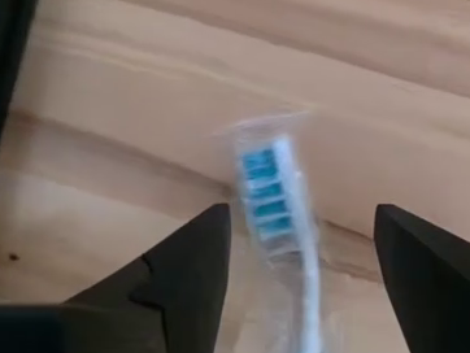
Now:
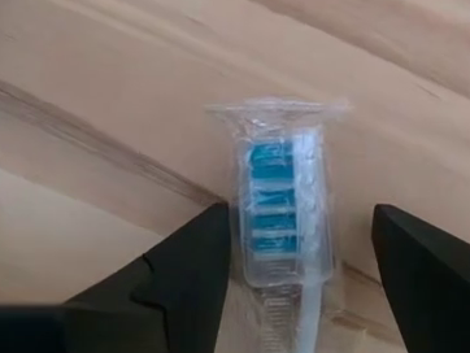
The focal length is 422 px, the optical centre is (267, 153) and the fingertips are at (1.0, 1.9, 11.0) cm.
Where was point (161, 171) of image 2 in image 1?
[200, 177]
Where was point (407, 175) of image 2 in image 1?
[389, 156]
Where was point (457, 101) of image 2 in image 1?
[426, 93]
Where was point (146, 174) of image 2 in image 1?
[189, 181]
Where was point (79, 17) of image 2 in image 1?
[126, 71]
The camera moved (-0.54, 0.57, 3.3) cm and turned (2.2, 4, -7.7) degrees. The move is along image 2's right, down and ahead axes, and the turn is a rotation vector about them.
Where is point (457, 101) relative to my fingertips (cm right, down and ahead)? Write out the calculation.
Match in image 1: (426, 93)
Lens distortion: small
With the camera's turn undone = (426, 93) rotated by (-2.2, -4, 7.7) degrees = (398, 130)
Disparity in x = 398 - 457 = -59 px
Pixels from centre = 398 - 267 = 131 px
Depth = (focal length · move right - pixels from centre · move ahead) / disparity = (422 · (-0.54) - 131 · 3.3) / (-59) = (-227.88 - 432.3) / (-59) = -660.18 / (-59) = 11.2 cm
Right of the camera = (x - centre x) · depth / focal length = (457 - 267) · 11.2 / 422 = 5.0 cm
Down from the camera = (y - centre y) · depth / focal length = (101 - 153) · 11.2 / 422 = -1.4 cm
From the fingertips = (right, down, depth) - fingertips = (5.0, -1.4, 11.2) - (1.0, 1.9, 11.0) = (4.0, -3.3, 0.2) cm
Between the fingers? no
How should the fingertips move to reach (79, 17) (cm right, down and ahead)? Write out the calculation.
Match in image 1: (126, 71)
Lens distortion: small
With the camera's turn undone = (126, 71) rotated by (-2.2, -4, 7.7) degrees = (105, 65)
Disparity in y = 65 - 17 = 48 px
Pixels from centre = 65 - 153 = -88 px
Depth = (focal length · move down - pixels from centre · move ahead) / disparity = (422 · 0.57 - (-88) · 3.3) / 48 = (240.54 - (-290.4)) / 48 = 530.94 / 48 = 11.1 cm
Right of the camera = (x - centre x) · depth / focal length = (79 - 267) · 11.1 / 422 = -4.9 cm
Down from the camera = (y - centre y) · depth / focal length = (17 - 153) · 11.1 / 422 = -3.6 cm
From the fingertips = (right, down, depth) - fingertips = (-4.9, -3.6, 11.1) - (1.0, 1.9, 11.0) = (-5.9, -5.5, 0.1) cm
Between the fingers? no
